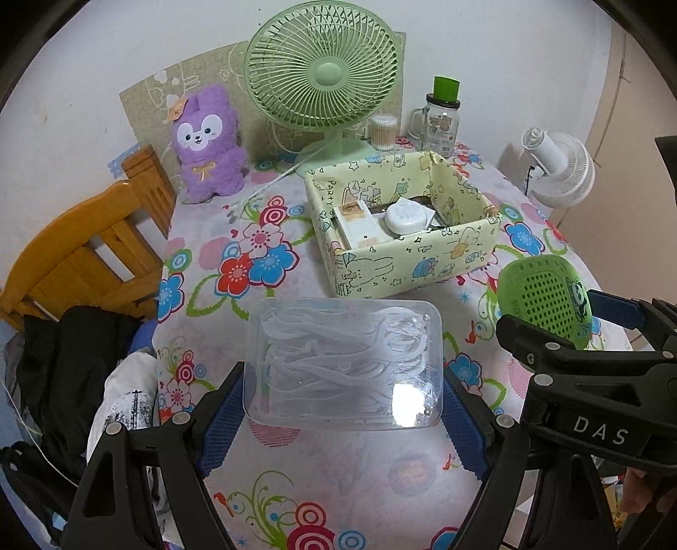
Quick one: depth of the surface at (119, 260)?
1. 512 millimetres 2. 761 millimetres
1

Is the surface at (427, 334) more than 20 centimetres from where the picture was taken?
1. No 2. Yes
1

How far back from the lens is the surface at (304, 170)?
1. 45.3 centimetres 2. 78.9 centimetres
1

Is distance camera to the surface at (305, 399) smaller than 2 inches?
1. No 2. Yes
1

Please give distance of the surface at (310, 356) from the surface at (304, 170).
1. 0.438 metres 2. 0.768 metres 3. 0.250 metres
1

